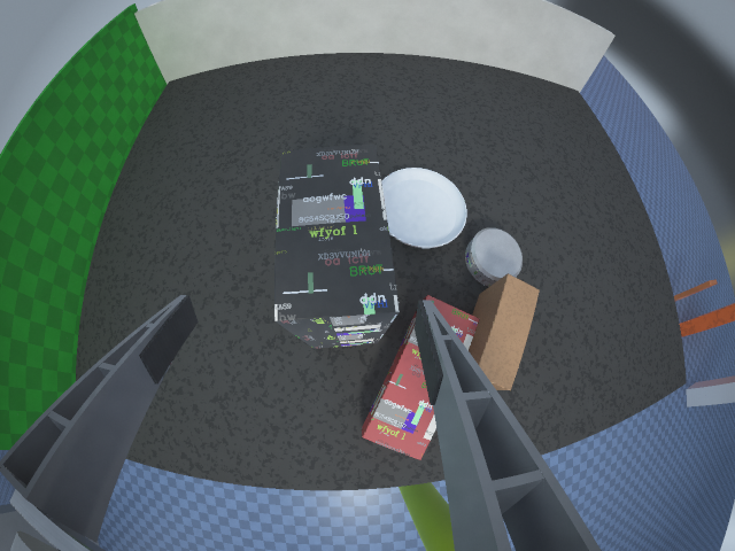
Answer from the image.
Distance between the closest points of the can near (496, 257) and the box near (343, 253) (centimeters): 14.2
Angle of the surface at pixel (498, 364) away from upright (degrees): 90
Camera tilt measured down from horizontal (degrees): 70
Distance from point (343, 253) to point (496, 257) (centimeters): 27.1
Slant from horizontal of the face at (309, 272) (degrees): 0
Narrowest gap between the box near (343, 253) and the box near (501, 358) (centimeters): 10.5
